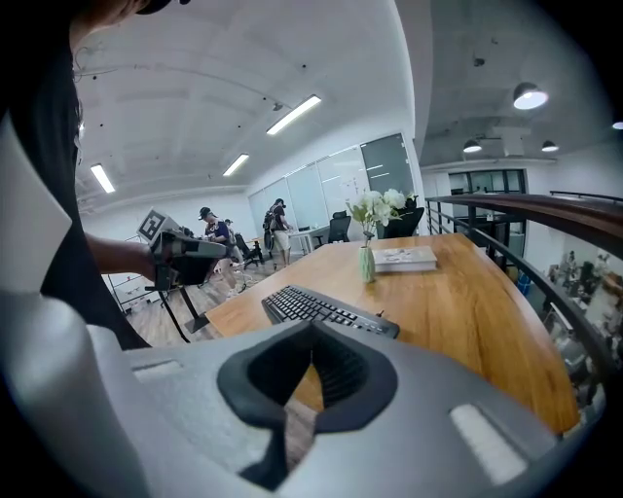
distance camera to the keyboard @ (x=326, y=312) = 333 millimeters
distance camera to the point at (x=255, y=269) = 3827 millimeters
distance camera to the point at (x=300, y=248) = 4261 millimeters
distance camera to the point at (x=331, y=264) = 761 millimeters
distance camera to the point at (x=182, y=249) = 234 millimeters
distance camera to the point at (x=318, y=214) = 3761 millimeters
